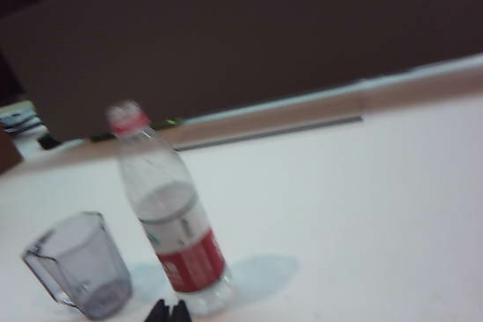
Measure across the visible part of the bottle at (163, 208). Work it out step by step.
Real size: about 5.8 cm
Edge pixels: (139, 218), (197, 195)
Size in pixels = sqrt((197 - 139)^2 + (218 - 195)^2) = 62 px
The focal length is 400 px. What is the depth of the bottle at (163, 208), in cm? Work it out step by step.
Depth = focal length * real size / size in pixels = 400 * 5.8 / 62 = 37.4 cm
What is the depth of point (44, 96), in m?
1.029
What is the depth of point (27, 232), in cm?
73.7
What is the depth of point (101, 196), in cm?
76.5
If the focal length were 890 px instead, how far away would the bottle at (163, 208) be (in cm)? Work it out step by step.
Depth = focal length * real size / size in pixels = 890 * 5.8 / 62 = 83.3 cm
